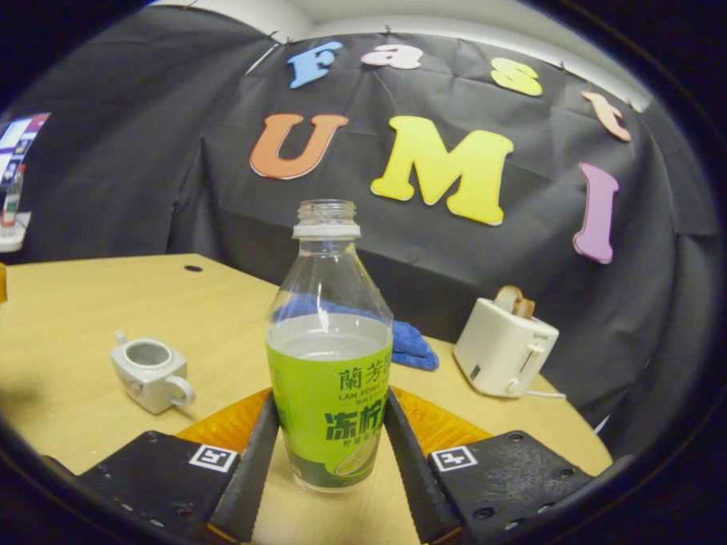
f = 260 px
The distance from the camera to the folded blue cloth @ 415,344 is 49.0 cm.
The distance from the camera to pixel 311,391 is 9.8 cm.
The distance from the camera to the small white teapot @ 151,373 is 14.5 cm.
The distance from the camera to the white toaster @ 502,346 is 37.8 cm.
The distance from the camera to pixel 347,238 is 11.5 cm.
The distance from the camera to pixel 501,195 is 59.2 cm.
